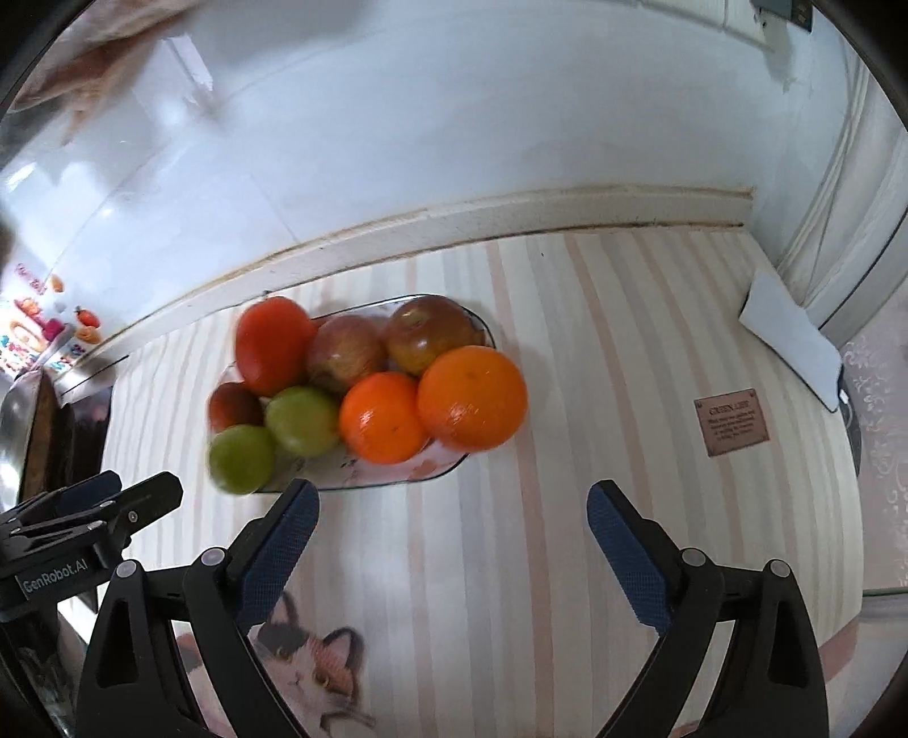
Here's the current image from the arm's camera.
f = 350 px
Is the orange seen at (471, 401) wider than a width of 29 millimetres? (yes/no)
Yes.
For a robot that picked up the brown label, which way would it carry it to reach the orange seen at (471, 401), left or right in the frame?
Left.
